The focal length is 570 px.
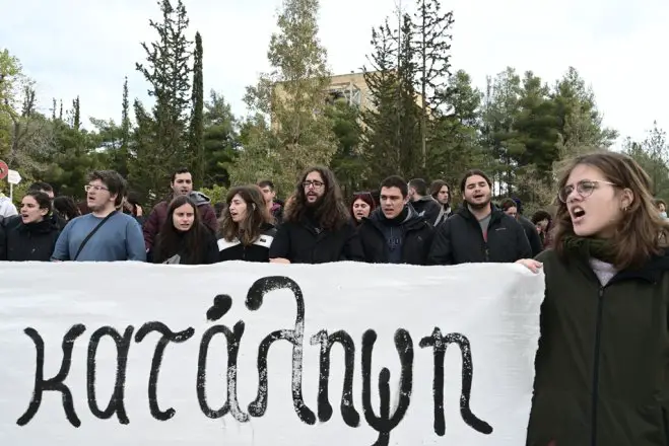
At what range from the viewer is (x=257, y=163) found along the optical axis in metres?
29.5

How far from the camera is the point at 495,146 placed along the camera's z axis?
3844 cm

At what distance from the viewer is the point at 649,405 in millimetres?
1822

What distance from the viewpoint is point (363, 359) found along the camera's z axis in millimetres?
2570

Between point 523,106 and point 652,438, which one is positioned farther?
point 523,106

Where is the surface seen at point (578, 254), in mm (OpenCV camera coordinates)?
(870, 114, 2031)

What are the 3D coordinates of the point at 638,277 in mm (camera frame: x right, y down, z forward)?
(1014, 182, 1900)

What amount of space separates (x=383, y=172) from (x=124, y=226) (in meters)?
18.7

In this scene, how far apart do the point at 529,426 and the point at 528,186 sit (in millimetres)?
31633

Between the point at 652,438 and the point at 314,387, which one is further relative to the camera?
the point at 314,387

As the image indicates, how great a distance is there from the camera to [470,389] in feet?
8.14

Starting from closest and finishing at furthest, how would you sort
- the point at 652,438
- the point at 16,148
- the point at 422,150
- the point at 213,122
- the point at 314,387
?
1. the point at 652,438
2. the point at 314,387
3. the point at 422,150
4. the point at 16,148
5. the point at 213,122

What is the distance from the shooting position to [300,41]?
98.4 feet

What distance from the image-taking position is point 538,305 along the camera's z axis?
7.32 ft

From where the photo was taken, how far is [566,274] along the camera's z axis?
2.06 metres

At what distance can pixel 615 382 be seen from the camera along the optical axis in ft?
6.10

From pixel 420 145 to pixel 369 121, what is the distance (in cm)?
283

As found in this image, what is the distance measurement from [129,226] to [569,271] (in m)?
2.87

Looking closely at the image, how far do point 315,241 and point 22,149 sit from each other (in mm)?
36365

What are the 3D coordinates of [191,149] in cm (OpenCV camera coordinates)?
(-792, -407, 3145)

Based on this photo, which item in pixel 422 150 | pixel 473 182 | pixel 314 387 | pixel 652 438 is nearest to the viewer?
pixel 652 438

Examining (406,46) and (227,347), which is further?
(406,46)

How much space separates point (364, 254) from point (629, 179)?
7.34 ft
